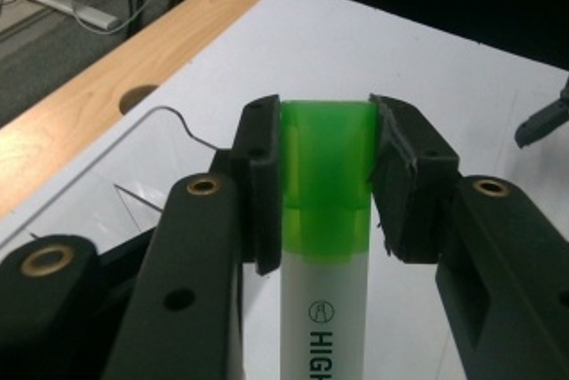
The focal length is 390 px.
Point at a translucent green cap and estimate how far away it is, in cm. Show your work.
Location: (327, 127)
Endpoints: (329, 102), (329, 261)
Span in pixels = 261 - 102 = 159 px
Physical span ≈ 4.4 cm
Depth = focal length × physical span / span in pixels = 390 × 4.4 / 159 = 10.8 cm
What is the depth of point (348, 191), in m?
0.105
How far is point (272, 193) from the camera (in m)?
0.083
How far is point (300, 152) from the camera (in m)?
0.103
